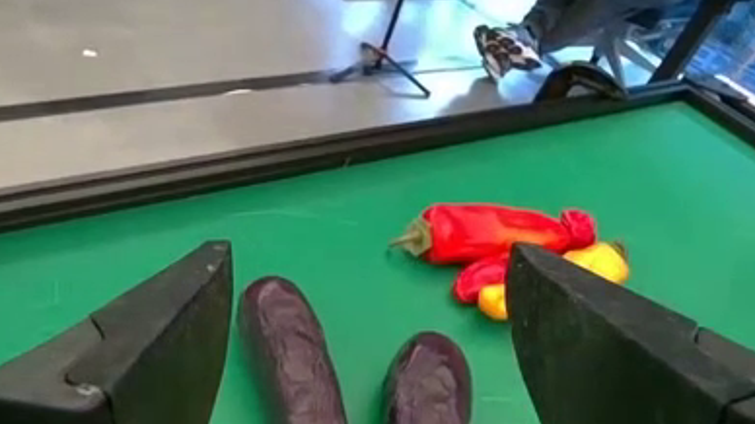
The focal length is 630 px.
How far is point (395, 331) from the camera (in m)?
0.36
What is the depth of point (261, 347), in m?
0.30
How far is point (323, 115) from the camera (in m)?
1.92
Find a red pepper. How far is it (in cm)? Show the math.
Location: (460, 232)
Edges: (405, 234), (594, 234)
Apparent span = 594 - 405 = 189 px
True span ≈ 12.6 cm
Distance = focal length × true span / apparent span = 630 × 12.6 / 189 = 42.0 cm
